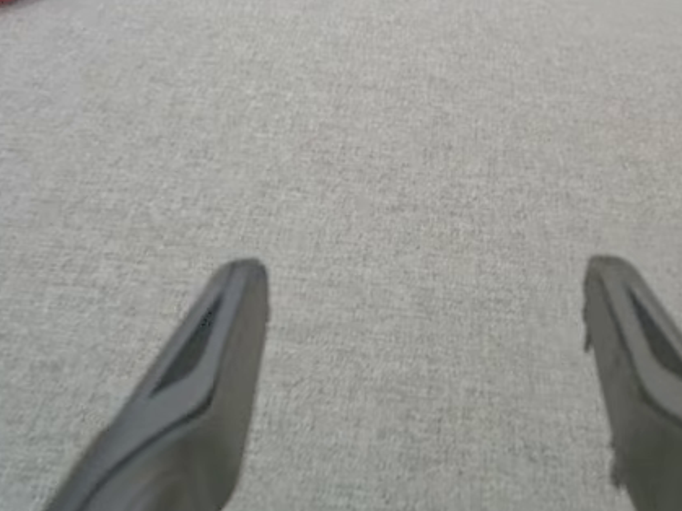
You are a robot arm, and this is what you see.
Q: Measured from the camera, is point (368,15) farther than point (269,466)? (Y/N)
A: Y
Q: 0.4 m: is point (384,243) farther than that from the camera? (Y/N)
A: N
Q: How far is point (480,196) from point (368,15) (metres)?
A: 0.136 m
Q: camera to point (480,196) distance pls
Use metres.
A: 0.247 m
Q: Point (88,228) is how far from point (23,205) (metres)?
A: 0.022 m
